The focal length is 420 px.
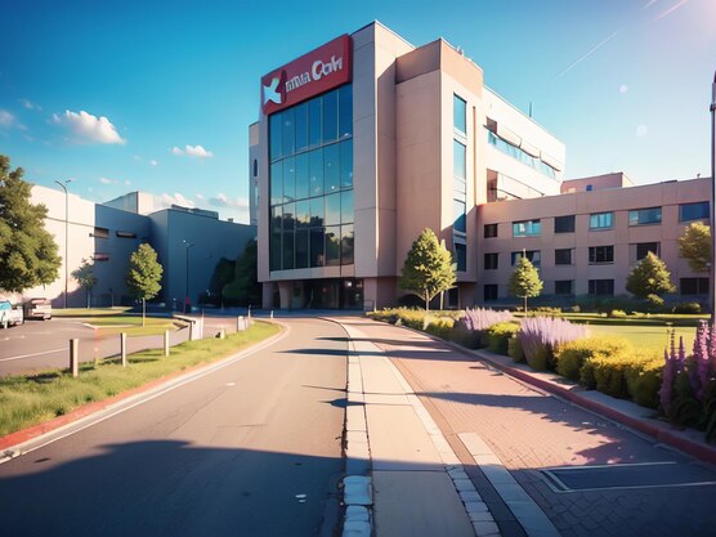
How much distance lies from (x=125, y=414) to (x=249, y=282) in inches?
2200

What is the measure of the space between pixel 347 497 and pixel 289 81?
52405 mm

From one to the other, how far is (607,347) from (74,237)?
2688 inches

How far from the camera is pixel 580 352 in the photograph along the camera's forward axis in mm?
9042

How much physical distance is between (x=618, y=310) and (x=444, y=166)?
20324 millimetres

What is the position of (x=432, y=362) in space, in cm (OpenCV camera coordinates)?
(225, 284, 1276)

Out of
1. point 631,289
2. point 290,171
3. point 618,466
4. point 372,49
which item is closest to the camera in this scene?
point 618,466

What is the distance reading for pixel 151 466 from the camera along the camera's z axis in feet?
15.9

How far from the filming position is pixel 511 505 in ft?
12.9

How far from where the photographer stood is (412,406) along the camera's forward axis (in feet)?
24.8

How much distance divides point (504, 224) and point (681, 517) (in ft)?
150

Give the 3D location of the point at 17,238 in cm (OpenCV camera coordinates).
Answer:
(-2780, -244, 3470)

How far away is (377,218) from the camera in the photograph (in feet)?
141

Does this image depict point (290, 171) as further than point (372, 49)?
Yes

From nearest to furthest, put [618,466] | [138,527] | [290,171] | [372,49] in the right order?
1. [138,527]
2. [618,466]
3. [372,49]
4. [290,171]

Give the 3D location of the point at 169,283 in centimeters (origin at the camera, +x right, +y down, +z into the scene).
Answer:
(-3110, 251, 6986)

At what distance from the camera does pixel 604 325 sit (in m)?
24.2

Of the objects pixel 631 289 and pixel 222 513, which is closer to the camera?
pixel 222 513

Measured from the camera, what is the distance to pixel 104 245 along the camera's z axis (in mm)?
65116

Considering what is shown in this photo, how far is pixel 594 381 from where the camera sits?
8.23 meters

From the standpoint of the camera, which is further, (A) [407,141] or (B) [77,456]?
(A) [407,141]

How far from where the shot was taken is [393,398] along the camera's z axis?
812 cm

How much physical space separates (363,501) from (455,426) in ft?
9.31
